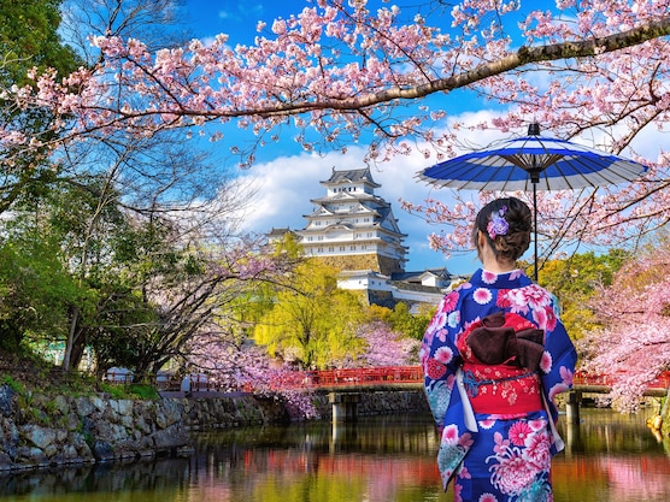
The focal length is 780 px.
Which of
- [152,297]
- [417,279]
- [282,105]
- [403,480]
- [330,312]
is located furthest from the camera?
[417,279]

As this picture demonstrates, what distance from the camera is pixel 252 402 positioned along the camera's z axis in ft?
75.6

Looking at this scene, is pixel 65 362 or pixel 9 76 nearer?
pixel 9 76

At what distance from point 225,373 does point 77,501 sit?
7948 mm

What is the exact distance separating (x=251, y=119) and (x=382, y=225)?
47917mm

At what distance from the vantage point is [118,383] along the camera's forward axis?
13509mm

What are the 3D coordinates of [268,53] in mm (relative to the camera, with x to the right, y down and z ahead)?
(-525, -1551, 6109)

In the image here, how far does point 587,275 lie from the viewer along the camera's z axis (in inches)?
1037

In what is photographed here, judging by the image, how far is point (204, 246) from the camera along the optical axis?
1340cm

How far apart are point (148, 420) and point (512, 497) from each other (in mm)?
10802

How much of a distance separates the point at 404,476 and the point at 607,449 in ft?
17.2

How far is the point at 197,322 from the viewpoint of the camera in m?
13.6

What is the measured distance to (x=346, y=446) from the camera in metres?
15.0

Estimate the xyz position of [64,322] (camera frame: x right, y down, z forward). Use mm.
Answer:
(-3933, 1034, 11355)

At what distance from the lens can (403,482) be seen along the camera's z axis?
30.7ft

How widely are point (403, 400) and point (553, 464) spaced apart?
20929 mm

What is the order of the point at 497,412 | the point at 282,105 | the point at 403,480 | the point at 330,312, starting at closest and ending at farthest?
the point at 497,412
the point at 282,105
the point at 403,480
the point at 330,312

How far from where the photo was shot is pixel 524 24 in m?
6.40

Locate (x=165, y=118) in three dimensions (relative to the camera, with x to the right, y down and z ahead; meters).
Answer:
(-1.25, -0.98, 5.77)

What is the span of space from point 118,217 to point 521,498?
11.0m

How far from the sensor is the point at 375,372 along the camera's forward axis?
23284 millimetres

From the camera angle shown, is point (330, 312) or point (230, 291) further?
point (330, 312)
